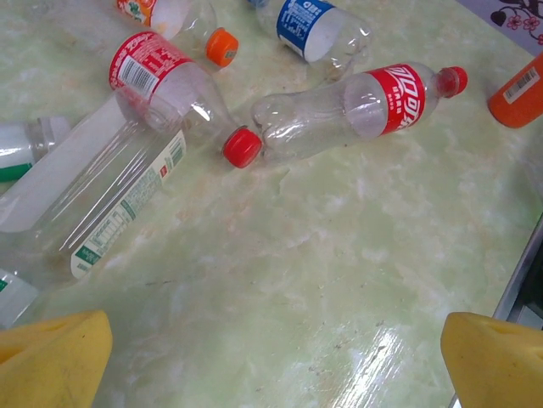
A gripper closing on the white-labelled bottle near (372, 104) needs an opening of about 6 cm.
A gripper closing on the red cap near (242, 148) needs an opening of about 3 cm.
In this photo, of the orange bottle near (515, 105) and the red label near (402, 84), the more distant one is the orange bottle.
